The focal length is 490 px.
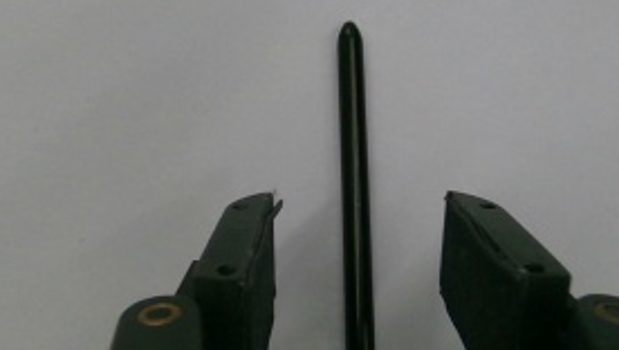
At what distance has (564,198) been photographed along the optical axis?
0.425 feet

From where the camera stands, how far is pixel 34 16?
14.9 centimetres

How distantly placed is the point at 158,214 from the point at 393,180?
65 mm

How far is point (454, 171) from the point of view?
0.435 ft

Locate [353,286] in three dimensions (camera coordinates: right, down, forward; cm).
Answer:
(1.1, 2.9, 12.4)

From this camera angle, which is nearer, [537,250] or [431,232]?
[537,250]

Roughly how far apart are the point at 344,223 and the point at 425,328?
0.112 feet

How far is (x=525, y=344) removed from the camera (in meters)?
0.070

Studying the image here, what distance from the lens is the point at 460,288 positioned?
8.9 centimetres

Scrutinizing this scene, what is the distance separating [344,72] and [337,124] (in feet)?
0.048

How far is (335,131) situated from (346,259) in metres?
0.036

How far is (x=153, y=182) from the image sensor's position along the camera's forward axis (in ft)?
0.442

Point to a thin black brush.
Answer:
(350, 160)

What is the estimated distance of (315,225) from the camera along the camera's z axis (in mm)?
130

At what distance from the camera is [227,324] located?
0.235 feet

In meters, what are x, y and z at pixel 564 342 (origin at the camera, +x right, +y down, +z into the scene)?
(0.036, 0.024, 0.067)
